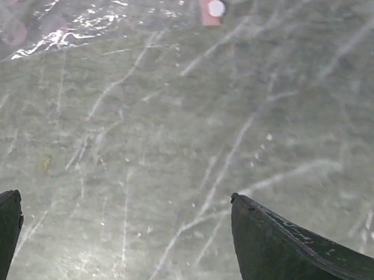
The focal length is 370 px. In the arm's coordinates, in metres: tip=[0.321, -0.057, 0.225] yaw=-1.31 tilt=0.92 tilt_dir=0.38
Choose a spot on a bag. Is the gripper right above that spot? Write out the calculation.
Bag: pixel (10, 3)
Spot straight below the gripper: (165, 180)
Offset right in the picture ~ -0.168 m
Offset up in the picture ~ 0.187 m
Picture right, in the arm's axes = (cos(yaw), sin(yaw)) = (cos(-1.31), sin(-1.31)) = (0.258, -0.966)
Picture up, in the arm's axes = (-sin(yaw), cos(yaw)) = (0.966, 0.258)
Move = offset right * picture right + offset up * picture up = -0.168 * (0.258, -0.966) + 0.187 * (0.966, 0.258) = (0.137, 0.211) m
New position = tip + move = (0.321, -0.057) + (0.137, 0.211) = (0.458, 0.154) m
Distance to move = sqrt(0.137**2 + 0.211**2) = 0.252 m
Lined up (within 0.02 m)? 0.252 >= 0.02, so no
